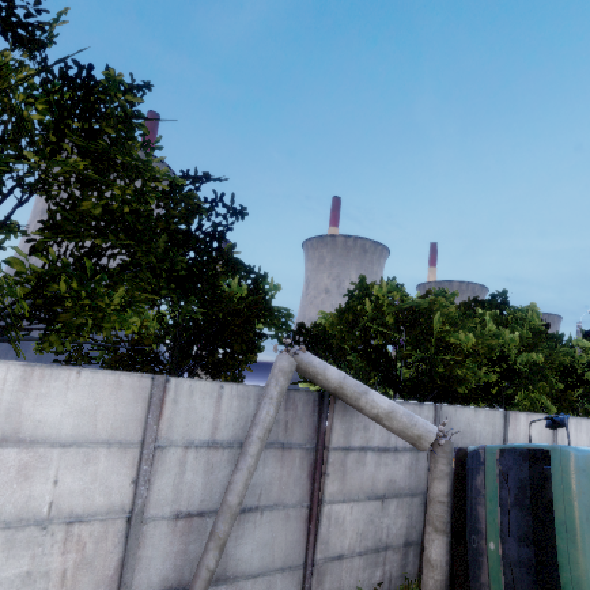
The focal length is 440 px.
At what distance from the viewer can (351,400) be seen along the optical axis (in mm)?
7318

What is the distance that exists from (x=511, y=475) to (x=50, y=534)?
6257mm

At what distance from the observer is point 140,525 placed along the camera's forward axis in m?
5.93

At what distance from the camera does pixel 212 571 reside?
587 centimetres

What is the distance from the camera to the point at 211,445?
21.6 ft

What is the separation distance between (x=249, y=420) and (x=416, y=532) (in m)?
4.56

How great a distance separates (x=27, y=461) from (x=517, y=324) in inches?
572

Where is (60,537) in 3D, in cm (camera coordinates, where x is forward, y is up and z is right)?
(550, -296, -280)

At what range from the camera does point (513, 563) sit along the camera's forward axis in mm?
5825

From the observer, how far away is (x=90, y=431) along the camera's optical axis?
5.85 meters

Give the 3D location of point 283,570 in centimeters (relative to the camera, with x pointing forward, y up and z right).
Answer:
(694, -446, -15)

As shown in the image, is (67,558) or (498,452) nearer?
(67,558)

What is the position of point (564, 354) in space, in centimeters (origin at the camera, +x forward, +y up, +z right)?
(1869, -275, 1240)

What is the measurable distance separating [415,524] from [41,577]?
6428mm

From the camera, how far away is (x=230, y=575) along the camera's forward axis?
6.47 m

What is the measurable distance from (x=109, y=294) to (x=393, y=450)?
6.53 metres

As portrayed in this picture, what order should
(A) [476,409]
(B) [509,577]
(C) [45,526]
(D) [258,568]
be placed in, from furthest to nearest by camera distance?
(A) [476,409] > (D) [258,568] > (B) [509,577] > (C) [45,526]

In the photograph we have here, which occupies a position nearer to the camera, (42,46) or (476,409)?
(42,46)

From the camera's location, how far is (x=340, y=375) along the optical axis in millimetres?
7391

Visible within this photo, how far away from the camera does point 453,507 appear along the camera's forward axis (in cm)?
723

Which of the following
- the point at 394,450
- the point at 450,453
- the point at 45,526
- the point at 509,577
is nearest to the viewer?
the point at 45,526

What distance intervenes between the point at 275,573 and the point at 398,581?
116 inches

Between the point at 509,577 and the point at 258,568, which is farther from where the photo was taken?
the point at 258,568
